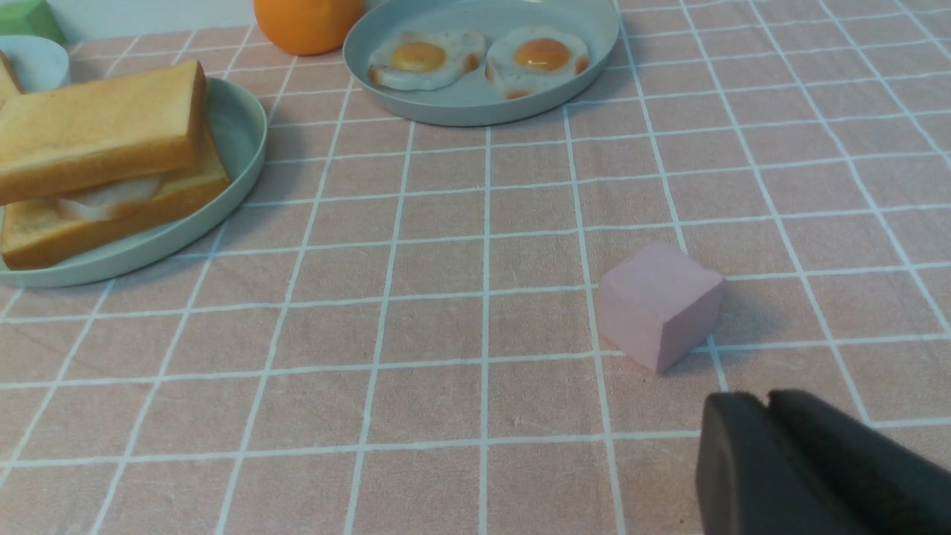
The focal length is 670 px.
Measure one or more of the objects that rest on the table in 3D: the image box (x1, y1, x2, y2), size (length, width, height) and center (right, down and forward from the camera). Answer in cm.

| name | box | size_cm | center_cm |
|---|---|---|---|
| pink cube | [596, 241, 725, 374] | [3.6, 3.5, 3.7] | [7.4, 2.0, 27.4] |

